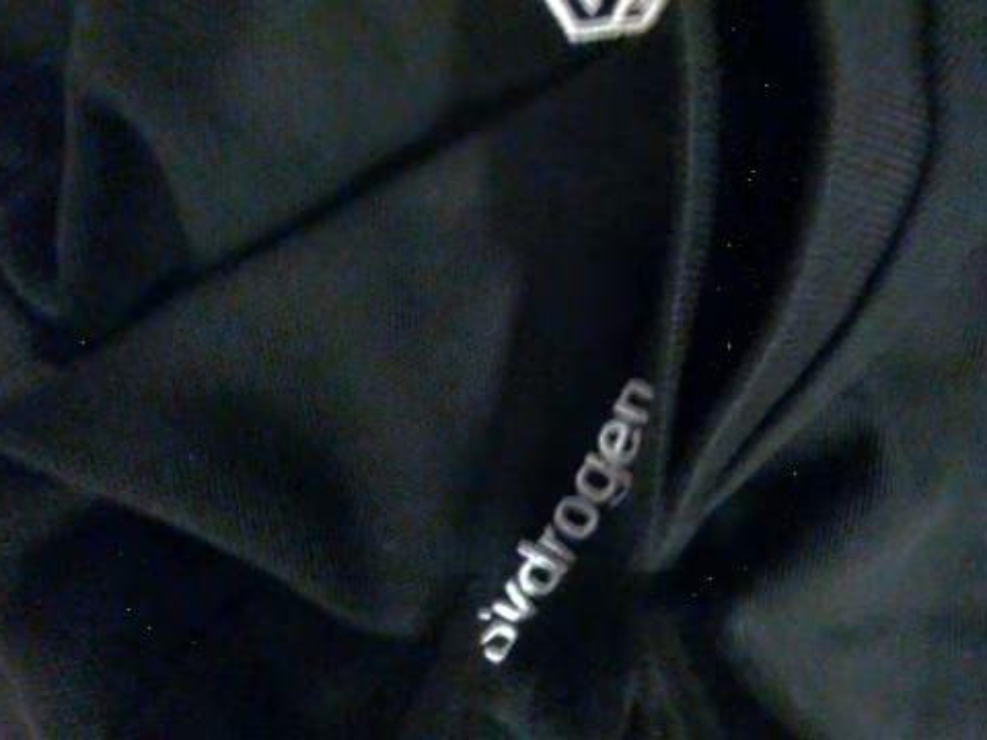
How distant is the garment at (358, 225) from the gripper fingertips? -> around 0.071m
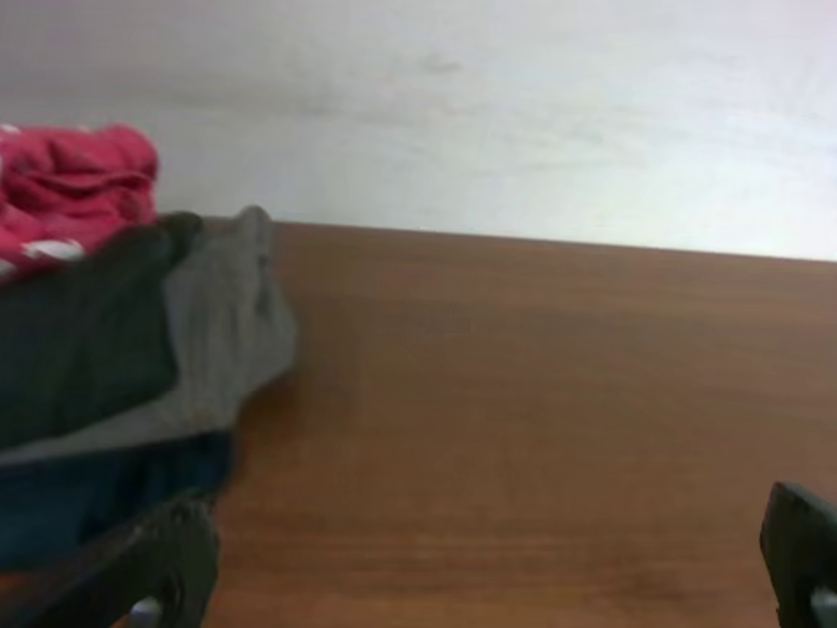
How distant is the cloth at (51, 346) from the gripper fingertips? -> around 0.224m
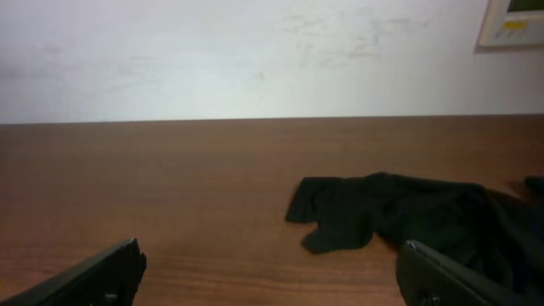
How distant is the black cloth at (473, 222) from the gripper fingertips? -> around 0.286m
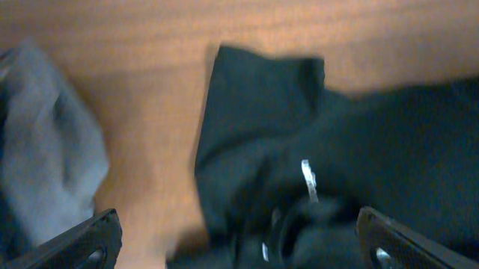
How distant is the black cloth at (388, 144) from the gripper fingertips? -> around 0.272m
